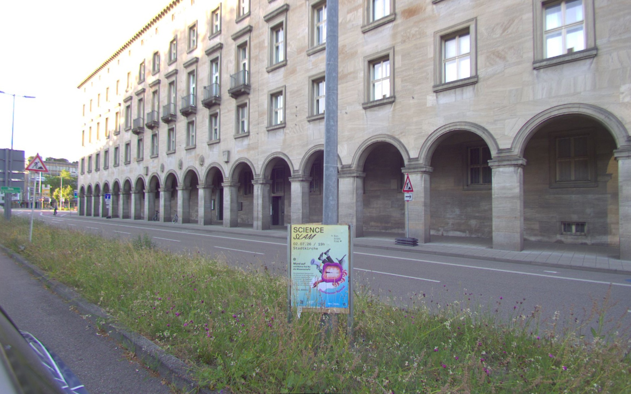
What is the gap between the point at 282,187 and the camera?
2534cm

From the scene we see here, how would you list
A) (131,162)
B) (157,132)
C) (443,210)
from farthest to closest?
1. (131,162)
2. (157,132)
3. (443,210)

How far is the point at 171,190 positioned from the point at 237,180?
1087cm

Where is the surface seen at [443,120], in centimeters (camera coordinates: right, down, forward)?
(563, -313, 1390)

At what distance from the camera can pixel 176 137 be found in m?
30.0

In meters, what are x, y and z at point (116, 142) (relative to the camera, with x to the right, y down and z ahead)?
(-24.05, -6.36, 40.58)

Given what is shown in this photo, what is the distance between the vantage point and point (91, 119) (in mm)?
47982

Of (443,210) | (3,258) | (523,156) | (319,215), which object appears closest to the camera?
(3,258)

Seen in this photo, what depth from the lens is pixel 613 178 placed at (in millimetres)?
12854

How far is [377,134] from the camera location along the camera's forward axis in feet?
52.5

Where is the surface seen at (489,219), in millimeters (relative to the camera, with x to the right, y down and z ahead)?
(8574, 1099, 15728)

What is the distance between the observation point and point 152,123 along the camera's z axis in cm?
3219

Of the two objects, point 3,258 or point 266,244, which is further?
point 266,244

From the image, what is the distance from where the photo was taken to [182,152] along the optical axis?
29.1 meters

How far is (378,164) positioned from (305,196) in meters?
4.82

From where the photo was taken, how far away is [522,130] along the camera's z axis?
12.0 meters

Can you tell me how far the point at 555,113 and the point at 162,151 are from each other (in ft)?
101

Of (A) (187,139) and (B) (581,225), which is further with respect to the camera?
(A) (187,139)

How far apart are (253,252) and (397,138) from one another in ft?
27.6

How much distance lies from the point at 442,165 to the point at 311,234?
8030mm

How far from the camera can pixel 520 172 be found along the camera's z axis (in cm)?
1201

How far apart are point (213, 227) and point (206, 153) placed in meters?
5.82

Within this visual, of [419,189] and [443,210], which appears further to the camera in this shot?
[443,210]
